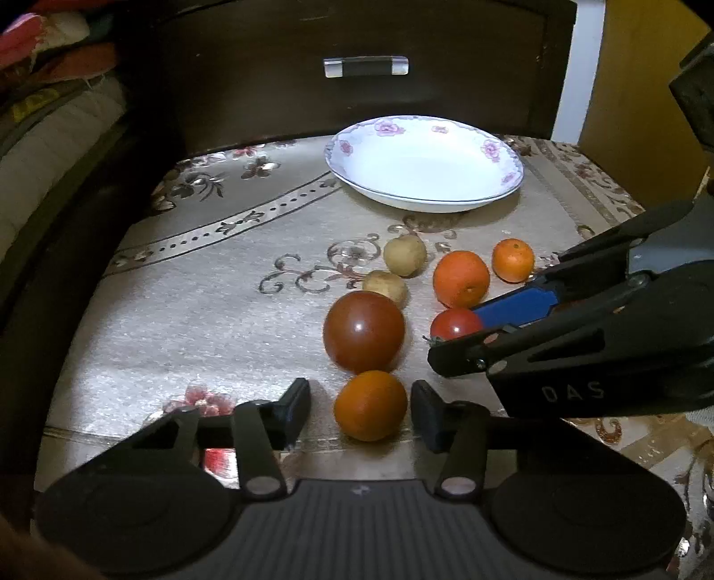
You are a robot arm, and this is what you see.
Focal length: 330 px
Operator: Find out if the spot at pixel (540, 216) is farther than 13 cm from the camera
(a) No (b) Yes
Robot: b
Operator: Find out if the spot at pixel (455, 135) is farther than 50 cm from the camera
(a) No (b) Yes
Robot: a
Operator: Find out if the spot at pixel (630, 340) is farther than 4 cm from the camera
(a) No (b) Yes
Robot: b
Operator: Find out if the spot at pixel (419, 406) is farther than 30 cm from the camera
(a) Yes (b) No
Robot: b
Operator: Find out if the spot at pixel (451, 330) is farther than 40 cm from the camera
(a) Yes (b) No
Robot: b
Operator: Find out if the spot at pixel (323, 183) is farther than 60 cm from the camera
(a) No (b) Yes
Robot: a
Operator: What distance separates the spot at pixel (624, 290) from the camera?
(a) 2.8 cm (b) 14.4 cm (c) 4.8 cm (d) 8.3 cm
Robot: d
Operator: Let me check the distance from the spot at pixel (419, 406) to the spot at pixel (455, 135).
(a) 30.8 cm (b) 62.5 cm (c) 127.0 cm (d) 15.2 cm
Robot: a
